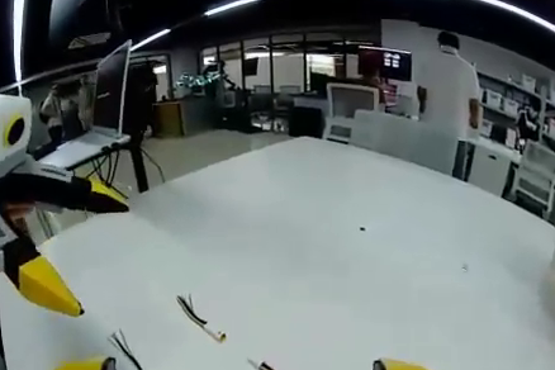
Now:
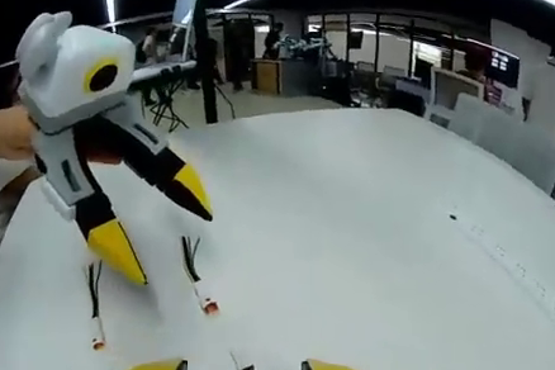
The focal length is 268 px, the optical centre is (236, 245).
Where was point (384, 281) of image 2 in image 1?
[324, 289]
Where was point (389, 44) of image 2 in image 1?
[283, 64]
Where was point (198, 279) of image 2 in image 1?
[205, 322]
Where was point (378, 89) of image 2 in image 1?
[276, 109]
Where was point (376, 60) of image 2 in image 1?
[272, 81]
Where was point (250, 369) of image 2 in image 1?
[264, 364]
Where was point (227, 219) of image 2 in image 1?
[203, 275]
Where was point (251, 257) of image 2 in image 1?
[232, 298]
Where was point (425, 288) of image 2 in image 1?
[353, 285]
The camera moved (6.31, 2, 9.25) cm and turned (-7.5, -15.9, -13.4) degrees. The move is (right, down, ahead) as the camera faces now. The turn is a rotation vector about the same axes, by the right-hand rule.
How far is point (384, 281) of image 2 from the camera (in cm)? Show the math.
Same point in image 1: (324, 289)
Lens distortion: too large to triangulate
Estimated depth ≈ 20.3 cm
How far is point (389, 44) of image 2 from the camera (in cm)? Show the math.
Same point in image 1: (283, 64)
Lens distortion: too large to triangulate
Estimated depth ≈ 287.0 cm
